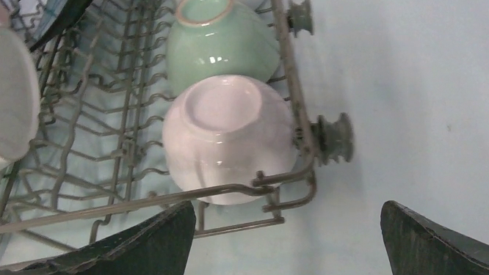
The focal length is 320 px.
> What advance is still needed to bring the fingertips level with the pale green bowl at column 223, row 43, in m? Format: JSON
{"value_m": 0.185}
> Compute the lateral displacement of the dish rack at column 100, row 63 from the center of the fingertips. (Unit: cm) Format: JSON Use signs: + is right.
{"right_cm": -20.8}
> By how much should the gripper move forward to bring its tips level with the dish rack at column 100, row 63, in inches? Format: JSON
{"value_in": 9.2}
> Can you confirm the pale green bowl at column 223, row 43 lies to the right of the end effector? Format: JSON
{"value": false}
